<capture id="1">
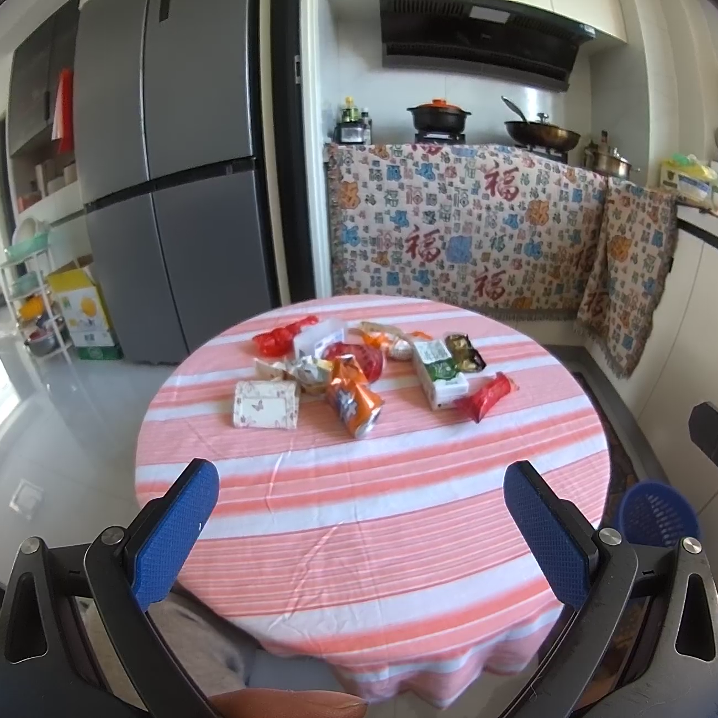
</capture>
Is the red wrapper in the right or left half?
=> right
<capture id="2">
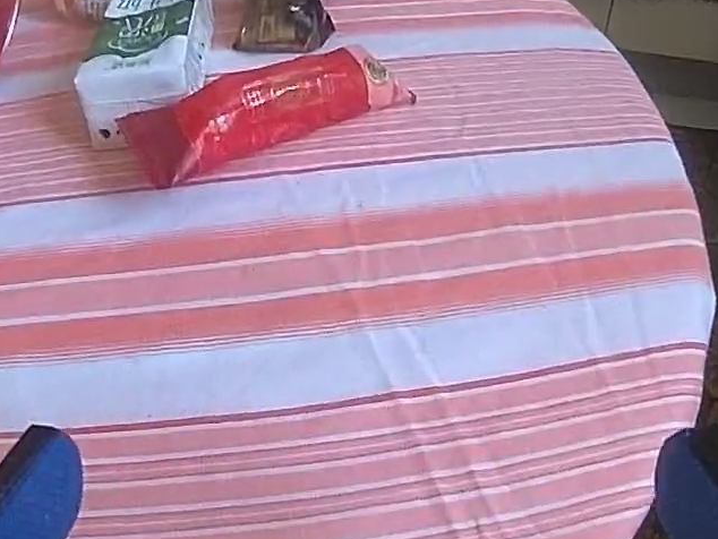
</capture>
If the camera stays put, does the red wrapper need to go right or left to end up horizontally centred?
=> right
